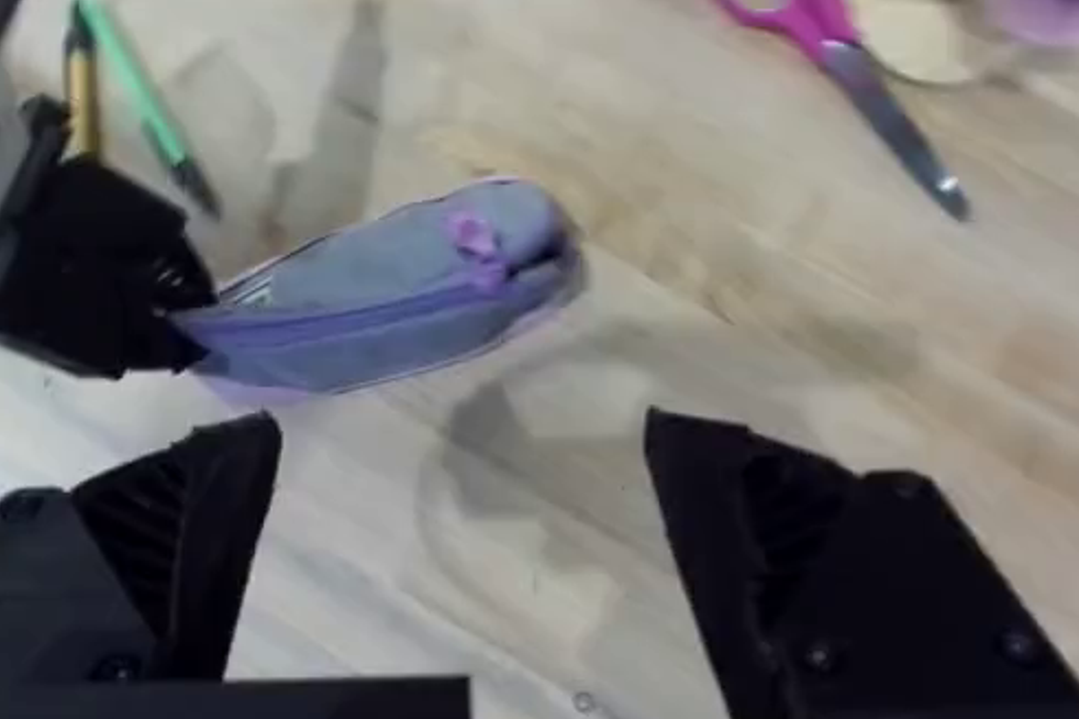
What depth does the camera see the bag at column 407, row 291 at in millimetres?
Approx. 365 mm
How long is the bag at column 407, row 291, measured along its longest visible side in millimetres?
Approx. 200 mm
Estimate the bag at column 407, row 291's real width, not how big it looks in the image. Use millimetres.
Approx. 80 mm
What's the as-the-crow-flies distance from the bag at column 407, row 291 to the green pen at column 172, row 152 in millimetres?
Approx. 194 mm
